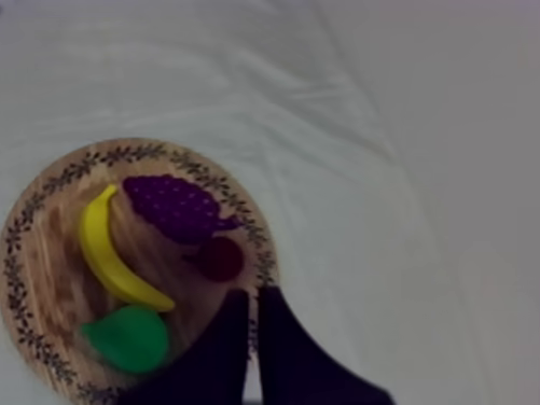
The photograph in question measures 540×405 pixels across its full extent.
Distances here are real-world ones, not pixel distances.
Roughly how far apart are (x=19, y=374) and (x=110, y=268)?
153 mm

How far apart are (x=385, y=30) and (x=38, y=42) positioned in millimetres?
478

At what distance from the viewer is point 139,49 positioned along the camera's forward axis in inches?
19.93

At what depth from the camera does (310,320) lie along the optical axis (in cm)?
45.6

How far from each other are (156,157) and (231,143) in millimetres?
92

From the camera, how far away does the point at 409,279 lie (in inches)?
20.13

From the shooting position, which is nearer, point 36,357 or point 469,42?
point 36,357

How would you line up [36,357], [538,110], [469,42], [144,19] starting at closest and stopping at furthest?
1. [36,357]
2. [538,110]
3. [469,42]
4. [144,19]

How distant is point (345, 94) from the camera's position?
0.578 meters

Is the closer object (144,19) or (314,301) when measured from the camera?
(314,301)

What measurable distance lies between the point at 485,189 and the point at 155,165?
39.9cm

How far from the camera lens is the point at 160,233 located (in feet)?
1.443

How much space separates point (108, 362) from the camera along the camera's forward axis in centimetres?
37.4

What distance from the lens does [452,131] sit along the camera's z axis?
49.9 cm

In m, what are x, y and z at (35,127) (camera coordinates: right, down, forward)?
(-0.276, -0.088, 0.431)

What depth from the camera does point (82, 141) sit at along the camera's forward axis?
1.460 feet

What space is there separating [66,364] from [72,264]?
0.345ft

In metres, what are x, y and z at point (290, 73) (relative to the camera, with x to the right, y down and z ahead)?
(0.028, -0.178, 0.562)

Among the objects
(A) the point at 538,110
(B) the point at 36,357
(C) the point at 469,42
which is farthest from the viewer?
(C) the point at 469,42

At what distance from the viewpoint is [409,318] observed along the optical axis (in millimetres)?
494

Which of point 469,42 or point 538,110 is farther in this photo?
point 469,42

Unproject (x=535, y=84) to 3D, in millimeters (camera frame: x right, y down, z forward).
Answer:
(305, -137, 399)

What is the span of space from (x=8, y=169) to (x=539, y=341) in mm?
673
